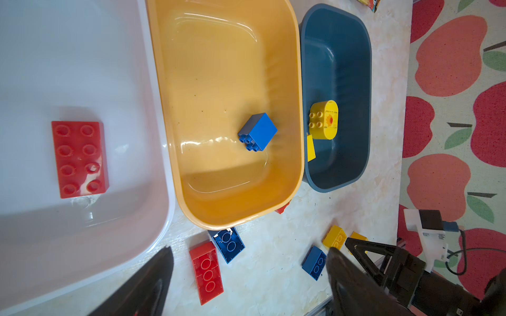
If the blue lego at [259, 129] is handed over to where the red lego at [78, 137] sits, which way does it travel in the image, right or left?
Left
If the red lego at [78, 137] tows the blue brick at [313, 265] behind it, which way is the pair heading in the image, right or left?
Left
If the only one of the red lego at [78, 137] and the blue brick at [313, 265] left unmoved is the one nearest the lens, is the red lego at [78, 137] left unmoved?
Yes
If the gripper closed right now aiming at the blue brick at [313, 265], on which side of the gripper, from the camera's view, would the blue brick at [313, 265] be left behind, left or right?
Right
